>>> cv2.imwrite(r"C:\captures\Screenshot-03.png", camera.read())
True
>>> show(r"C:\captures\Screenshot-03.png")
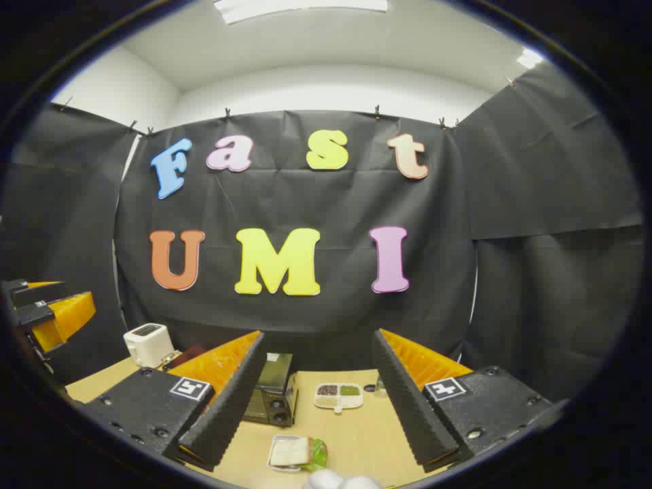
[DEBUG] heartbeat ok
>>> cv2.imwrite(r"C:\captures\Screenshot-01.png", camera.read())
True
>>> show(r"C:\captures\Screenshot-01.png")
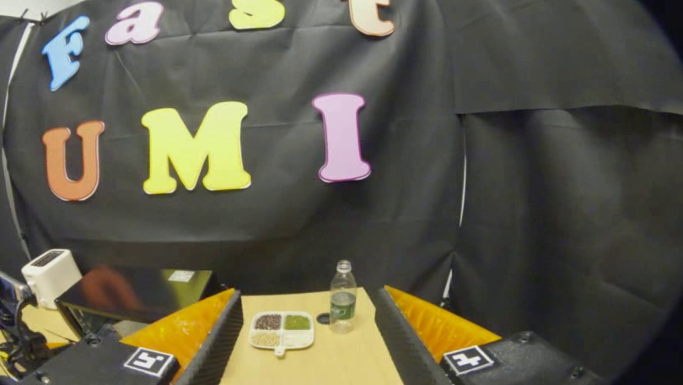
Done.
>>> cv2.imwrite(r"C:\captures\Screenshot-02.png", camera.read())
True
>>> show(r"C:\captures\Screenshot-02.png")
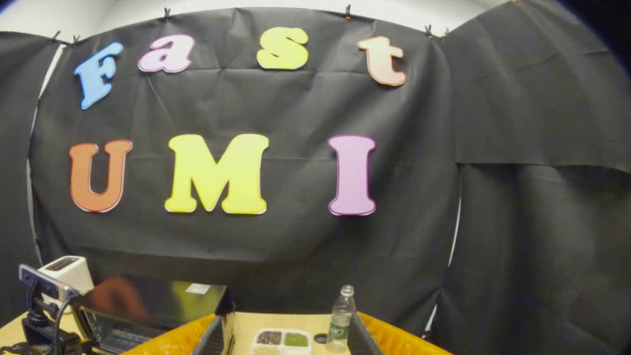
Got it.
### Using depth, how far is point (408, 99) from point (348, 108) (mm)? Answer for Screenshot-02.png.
241 millimetres

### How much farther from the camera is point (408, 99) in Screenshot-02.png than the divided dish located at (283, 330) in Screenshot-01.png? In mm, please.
323 millimetres

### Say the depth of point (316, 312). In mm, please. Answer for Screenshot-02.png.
763 millimetres

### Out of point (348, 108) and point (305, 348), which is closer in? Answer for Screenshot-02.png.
point (305, 348)

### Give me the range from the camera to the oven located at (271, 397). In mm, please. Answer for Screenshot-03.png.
359 millimetres

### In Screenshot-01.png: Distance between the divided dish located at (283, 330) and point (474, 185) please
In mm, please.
737 millimetres

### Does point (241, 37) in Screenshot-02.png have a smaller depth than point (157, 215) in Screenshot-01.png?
no

